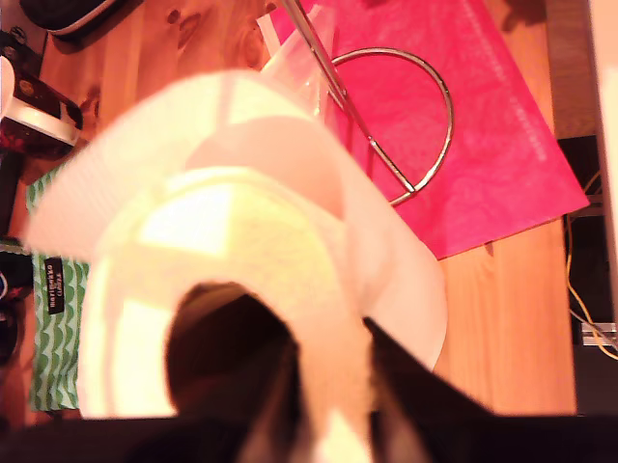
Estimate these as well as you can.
From where the picture was taken, the point at (463, 408) is about 8.1 cm away.
The distance between the lens and the point at (168, 18) is 43.9 cm.
Of the point at (217, 17) and the point at (481, 263), the lower depth value goes to the point at (481, 263).
The point at (372, 337) lies at roughly 11.6 cm from the camera.
